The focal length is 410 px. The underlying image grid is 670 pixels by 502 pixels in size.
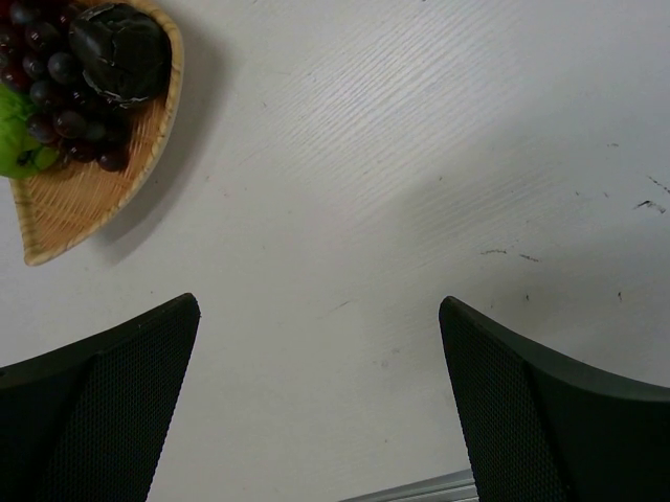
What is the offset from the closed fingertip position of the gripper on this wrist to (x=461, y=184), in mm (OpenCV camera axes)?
(86, -63, 110)

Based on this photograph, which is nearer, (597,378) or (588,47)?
(597,378)

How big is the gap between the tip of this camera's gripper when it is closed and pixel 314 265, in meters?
0.163

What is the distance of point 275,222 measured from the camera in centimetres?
31.6

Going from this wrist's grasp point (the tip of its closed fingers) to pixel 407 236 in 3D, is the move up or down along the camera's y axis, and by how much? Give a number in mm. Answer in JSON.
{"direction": "up", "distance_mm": 31}

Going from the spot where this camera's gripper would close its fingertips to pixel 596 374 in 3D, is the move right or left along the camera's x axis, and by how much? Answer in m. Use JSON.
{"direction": "right", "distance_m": 0.058}

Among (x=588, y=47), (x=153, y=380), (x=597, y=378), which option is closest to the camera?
(x=597, y=378)

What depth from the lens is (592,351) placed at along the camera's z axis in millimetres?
254

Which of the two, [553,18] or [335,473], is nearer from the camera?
[553,18]

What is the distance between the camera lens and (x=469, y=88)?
0.244 metres

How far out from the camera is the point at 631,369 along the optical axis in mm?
245

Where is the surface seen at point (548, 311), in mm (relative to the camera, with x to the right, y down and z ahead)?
(135, 34, 258)

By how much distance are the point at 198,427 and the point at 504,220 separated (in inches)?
13.46

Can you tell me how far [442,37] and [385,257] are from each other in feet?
0.469

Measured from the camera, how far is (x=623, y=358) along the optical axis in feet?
0.814

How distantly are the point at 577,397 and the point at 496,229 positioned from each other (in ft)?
0.677

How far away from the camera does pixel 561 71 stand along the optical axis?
8.87 inches

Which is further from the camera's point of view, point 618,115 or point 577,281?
point 577,281

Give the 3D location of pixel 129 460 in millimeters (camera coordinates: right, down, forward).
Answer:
(-51, 50, 100)

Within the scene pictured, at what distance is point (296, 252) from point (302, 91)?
0.381 feet

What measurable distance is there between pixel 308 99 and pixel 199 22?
0.104 meters

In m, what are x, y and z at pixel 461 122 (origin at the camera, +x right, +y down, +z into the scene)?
(0.077, -0.083, 0.251)

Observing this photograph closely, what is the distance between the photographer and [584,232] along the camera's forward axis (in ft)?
0.787

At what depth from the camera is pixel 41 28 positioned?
264mm

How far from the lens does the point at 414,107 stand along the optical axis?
0.848 feet

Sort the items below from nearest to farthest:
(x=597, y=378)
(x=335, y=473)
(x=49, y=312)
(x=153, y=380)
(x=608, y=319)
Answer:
(x=597, y=378)
(x=153, y=380)
(x=608, y=319)
(x=335, y=473)
(x=49, y=312)

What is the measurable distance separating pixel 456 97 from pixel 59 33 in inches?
10.39
